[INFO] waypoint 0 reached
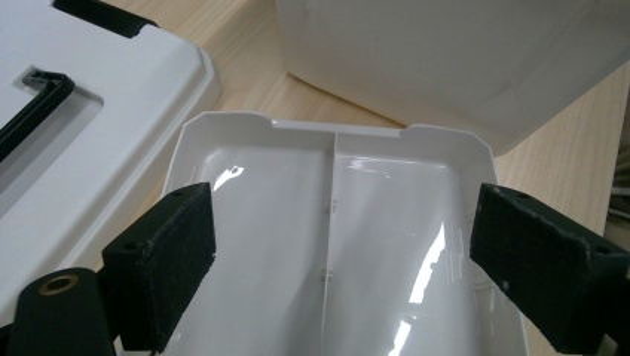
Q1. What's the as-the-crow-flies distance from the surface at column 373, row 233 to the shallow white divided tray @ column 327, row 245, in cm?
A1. 2.7

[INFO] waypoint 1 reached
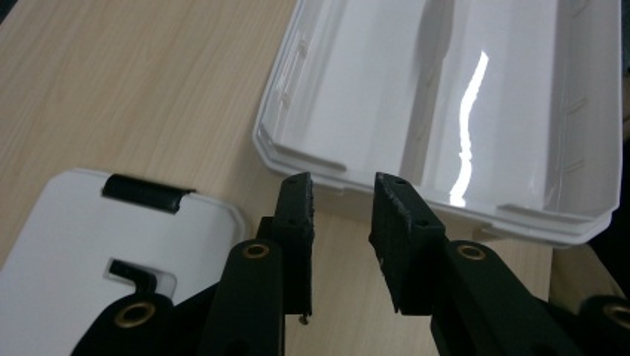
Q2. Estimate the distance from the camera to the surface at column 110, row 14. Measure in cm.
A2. 36.6

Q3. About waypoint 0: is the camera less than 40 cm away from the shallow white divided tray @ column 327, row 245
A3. Yes

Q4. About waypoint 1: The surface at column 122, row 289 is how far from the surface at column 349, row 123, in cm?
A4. 22.7

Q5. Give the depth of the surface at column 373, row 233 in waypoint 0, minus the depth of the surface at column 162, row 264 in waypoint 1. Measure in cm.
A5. -6.4

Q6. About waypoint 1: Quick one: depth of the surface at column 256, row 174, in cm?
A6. 29.9

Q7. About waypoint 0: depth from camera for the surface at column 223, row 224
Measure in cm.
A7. 18.5

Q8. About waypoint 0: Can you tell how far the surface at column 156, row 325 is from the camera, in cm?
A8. 6.7

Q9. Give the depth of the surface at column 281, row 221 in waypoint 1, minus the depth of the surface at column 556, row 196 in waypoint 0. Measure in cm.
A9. -11.9

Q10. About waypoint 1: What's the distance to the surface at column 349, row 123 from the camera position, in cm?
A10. 28.9

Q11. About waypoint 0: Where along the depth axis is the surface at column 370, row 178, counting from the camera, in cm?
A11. 19.8

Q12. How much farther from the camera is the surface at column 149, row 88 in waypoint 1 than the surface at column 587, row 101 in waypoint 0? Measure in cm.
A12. 10.6

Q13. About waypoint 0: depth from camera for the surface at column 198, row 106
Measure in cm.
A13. 20.1

